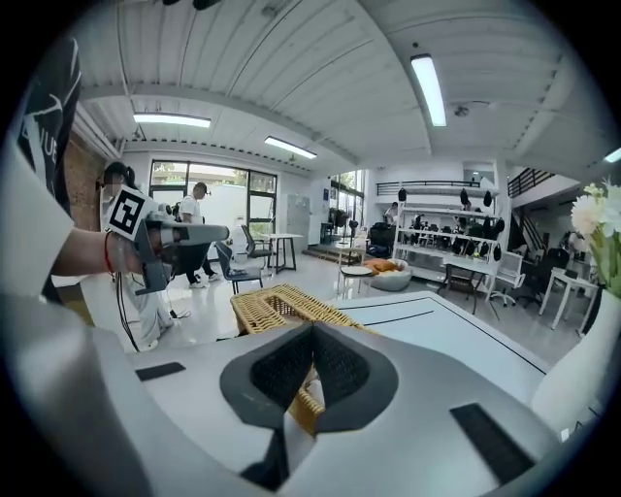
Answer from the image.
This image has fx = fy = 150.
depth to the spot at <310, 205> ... 478cm
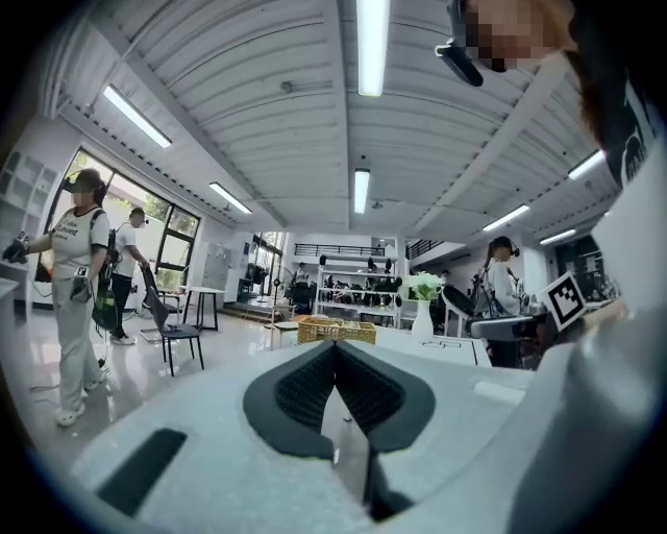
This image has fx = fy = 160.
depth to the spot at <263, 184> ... 282cm
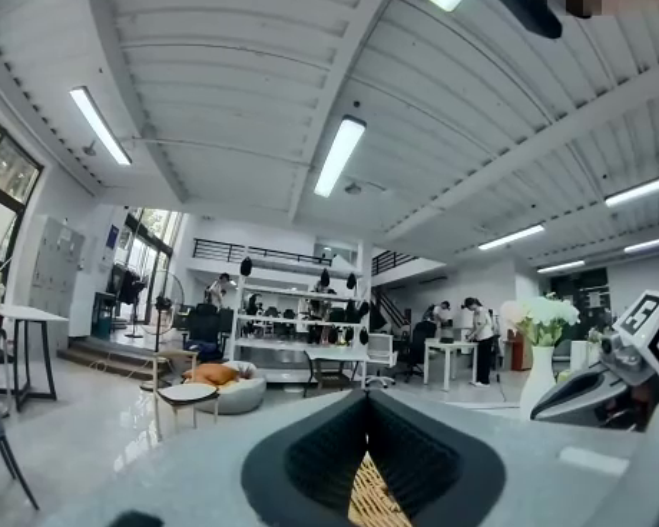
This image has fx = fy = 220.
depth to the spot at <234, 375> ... 231cm
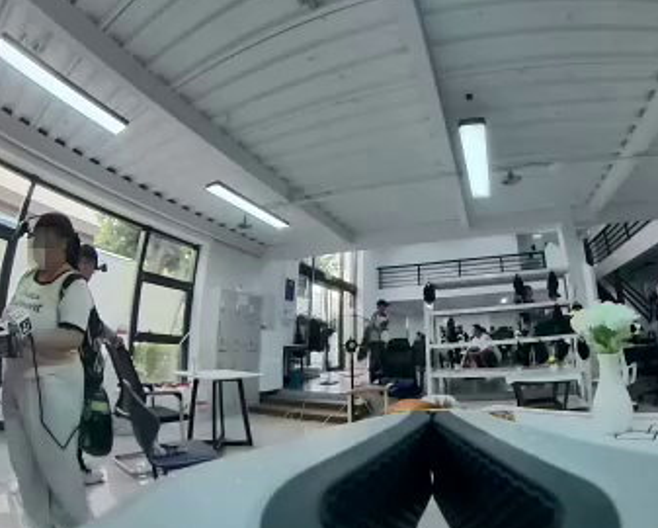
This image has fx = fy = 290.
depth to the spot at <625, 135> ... 179cm
